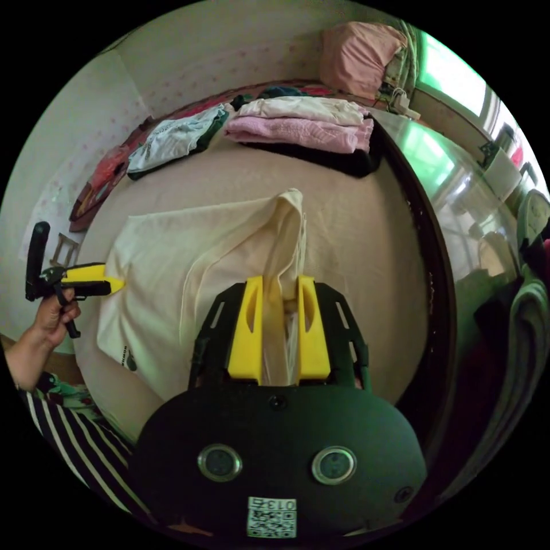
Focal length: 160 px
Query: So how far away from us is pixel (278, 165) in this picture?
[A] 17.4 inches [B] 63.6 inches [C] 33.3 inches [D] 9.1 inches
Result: [D]
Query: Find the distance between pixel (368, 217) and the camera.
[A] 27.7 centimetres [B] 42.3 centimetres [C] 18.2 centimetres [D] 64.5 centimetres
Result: [C]
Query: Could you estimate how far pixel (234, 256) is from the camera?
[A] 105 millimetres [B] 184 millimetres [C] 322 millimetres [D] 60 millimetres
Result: [B]
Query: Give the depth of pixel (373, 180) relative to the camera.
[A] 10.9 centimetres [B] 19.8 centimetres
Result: [B]
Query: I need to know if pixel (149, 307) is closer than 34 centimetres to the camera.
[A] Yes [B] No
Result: [A]
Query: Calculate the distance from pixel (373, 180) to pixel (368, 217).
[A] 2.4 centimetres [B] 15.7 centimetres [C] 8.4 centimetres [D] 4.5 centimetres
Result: [C]
